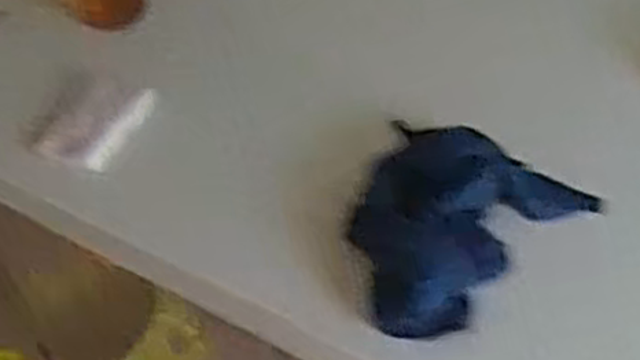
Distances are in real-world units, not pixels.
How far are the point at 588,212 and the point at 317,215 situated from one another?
20.3 centimetres

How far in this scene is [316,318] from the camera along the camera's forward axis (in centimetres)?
72.2

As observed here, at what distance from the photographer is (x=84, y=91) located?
89.8 centimetres

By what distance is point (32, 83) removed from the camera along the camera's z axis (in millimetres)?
940

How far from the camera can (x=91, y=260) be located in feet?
4.243

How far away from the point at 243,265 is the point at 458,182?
0.171 m

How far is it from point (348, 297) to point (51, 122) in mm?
330

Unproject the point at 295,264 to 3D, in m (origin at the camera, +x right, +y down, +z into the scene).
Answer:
(-0.017, 0.061, 0.745)

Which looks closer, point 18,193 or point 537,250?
point 537,250

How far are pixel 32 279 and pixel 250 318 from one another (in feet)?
2.077

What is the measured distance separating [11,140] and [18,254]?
44.0 centimetres

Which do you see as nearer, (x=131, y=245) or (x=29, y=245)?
(x=131, y=245)

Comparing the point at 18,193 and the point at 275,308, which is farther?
the point at 18,193

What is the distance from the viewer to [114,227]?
82.4 centimetres

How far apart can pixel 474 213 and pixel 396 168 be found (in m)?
0.076

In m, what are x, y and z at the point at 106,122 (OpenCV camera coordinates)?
(-0.180, -0.048, 0.876)

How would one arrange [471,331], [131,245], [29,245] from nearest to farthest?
[471,331]
[131,245]
[29,245]

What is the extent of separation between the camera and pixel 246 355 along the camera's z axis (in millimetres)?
1408

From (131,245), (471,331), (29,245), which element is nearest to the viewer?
(471,331)

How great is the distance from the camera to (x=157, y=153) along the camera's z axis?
85.9 cm

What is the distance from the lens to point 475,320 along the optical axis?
0.684 m

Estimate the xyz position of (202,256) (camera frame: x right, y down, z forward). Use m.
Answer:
(-0.089, 0.058, 0.781)

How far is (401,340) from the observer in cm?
69.1
